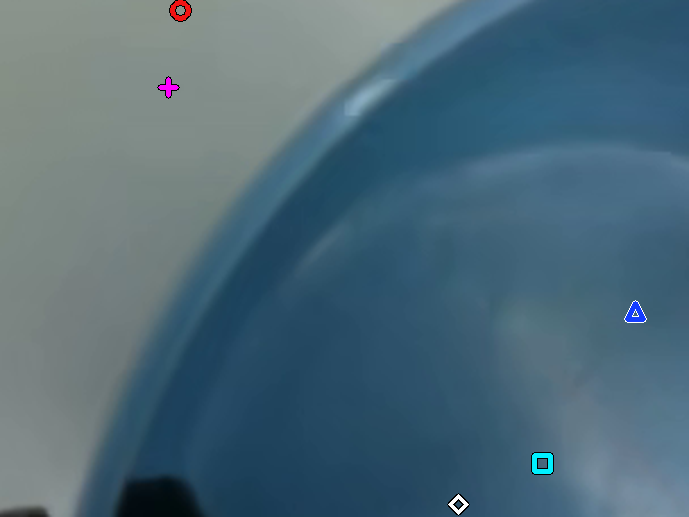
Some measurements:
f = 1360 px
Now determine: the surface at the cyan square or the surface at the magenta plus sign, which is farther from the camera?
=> the surface at the magenta plus sign
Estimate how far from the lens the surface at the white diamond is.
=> 14.7 cm
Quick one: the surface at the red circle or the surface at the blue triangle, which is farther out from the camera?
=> the surface at the red circle
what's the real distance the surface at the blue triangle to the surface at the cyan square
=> 1.9 cm
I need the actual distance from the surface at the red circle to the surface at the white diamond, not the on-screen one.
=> 10.4 cm
